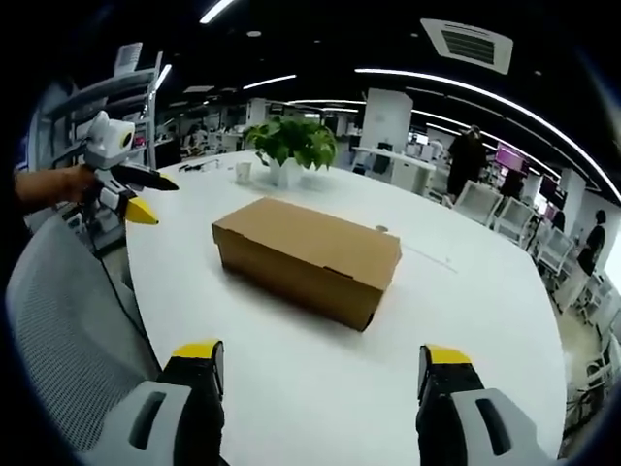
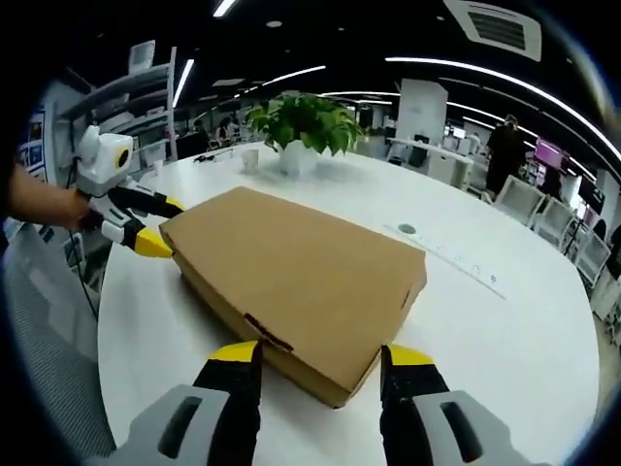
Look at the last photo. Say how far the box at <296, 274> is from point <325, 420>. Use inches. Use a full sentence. Between the box at <296, 274> and point <325, 420>, the distance is 5.3 in.
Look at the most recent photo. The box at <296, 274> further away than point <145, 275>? Nope.
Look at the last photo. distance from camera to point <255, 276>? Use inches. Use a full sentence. The camera sees point <255, 276> at a depth of 5.7 in.
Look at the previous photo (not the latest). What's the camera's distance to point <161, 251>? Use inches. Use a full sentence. The image puts point <161, 251> at a depth of 14.8 in.
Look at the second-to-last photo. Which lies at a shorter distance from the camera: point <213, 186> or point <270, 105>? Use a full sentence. Between point <213, 186> and point <270, 105>, the one closer to the camera is point <213, 186>.
